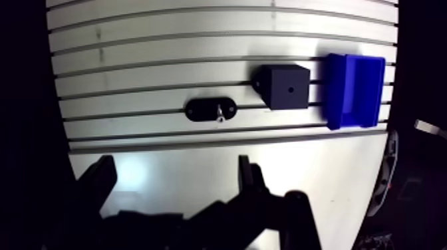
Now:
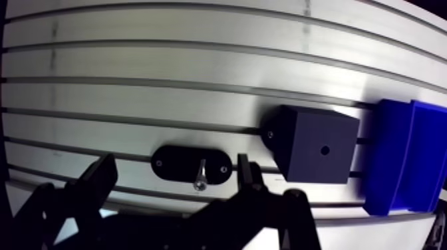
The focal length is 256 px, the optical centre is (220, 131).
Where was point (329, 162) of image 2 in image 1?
[294, 97]
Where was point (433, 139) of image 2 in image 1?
[371, 77]
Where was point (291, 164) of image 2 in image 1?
[271, 100]
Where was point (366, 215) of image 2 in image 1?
[329, 131]
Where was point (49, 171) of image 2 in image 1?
[106, 134]
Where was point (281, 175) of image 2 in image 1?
[268, 108]
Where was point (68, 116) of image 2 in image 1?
[119, 92]
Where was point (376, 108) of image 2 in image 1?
[326, 59]
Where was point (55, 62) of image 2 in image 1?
[103, 56]
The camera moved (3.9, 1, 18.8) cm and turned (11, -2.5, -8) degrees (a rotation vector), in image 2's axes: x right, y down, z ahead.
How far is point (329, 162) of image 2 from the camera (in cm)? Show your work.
Same point in image 1: (294, 97)
Lens distortion: too large to triangulate
Estimated depth ≈ 25.2 cm
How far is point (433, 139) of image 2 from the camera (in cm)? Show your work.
Same point in image 1: (371, 77)
Lens distortion: too large to triangulate
Estimated depth ≈ 28.0 cm
